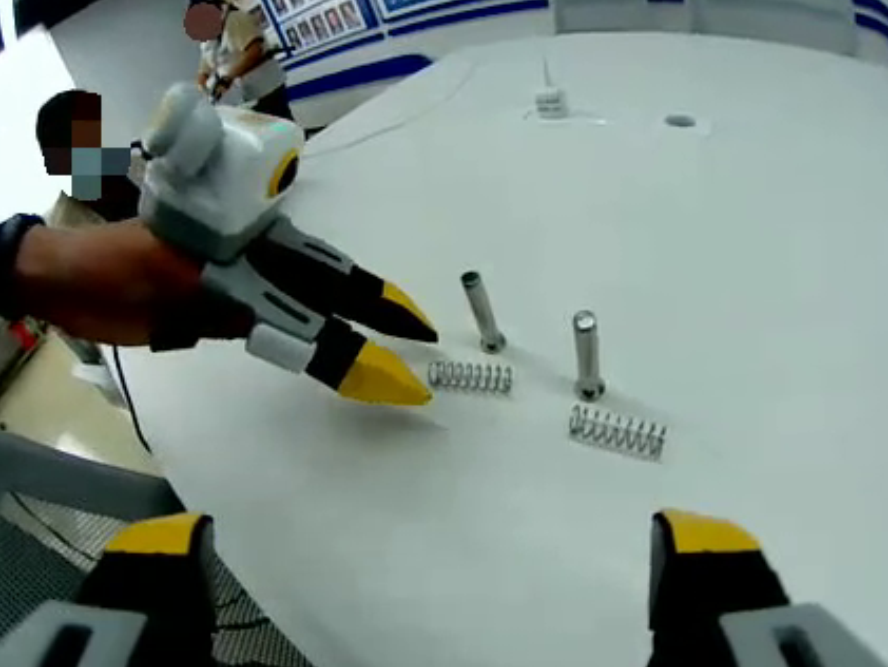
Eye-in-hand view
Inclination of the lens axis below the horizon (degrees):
43
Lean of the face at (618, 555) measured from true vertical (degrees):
90
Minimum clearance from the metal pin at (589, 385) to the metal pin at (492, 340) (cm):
6
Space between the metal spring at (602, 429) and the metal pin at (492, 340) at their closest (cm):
7
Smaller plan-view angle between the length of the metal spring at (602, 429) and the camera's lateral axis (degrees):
28
